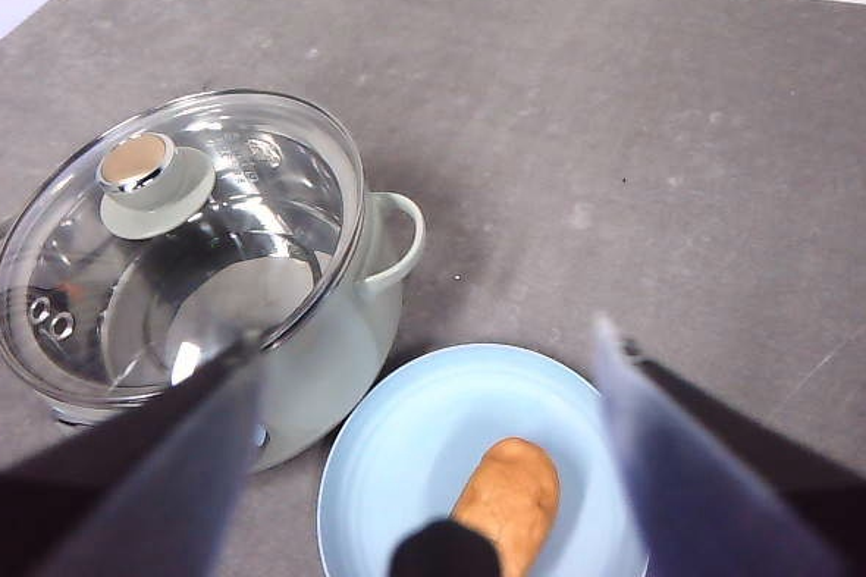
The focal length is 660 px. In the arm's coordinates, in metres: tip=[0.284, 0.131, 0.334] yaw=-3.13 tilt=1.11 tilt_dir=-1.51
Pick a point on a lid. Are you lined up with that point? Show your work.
Lid: pixel (144, 294)
Spot straight below the gripper: below the image
Gap right in the image ≈ -0.247 m
Gap up in the image ≈ 0.226 m
Image right, in the arm's axes = (cos(yaw), sin(yaw)) = (cos(-3.13), sin(-3.13)) = (-1.000, -0.012)
Image up, in the arm's axes = (-sin(yaw), cos(yaw)) = (0.012, -1.000)
Move = gap right * image right + gap up * image up = -0.247 * (-1.000, -0.012) + 0.226 * (0.012, -1.000) = (0.250, -0.223) m
New position = tip + move = (0.284, 0.131) + (0.250, -0.223) = (0.534, -0.092) m
Distance to move = sqrt(0.250^2 + (-0.223)^2) = 0.335 m
Lined up (within 0.02 m)? 0.335 >= 0.02, so no
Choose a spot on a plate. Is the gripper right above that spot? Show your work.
Plate: pixel (411, 445)
Spot straight below the gripper: below the image
Gap right in the image ≈ -0.046 m
Gap up in the image ≈ 0.115 m
Image right, in the arm's axes = (cos(yaw), sin(yaw)) = (cos(-3.13), sin(-3.13)) = (-1.000, -0.012)
Image up, in the arm's axes = (-sin(yaw), cos(yaw)) = (0.012, -1.000)
Move = gap right * image right + gap up * image up = -0.046 * (-1.000, -0.012) + 0.115 * (0.012, -1.000) = (0.047, -0.114) m
New position = tip + move = (0.284, 0.131) + (0.047, -0.114) = (0.331, 0.017) m
Distance to move = sqrt(0.047^2 + (-0.114)^2) = 0.123 m
Lined up (within 0.02 m)? 0.123 >= 0.02, so no
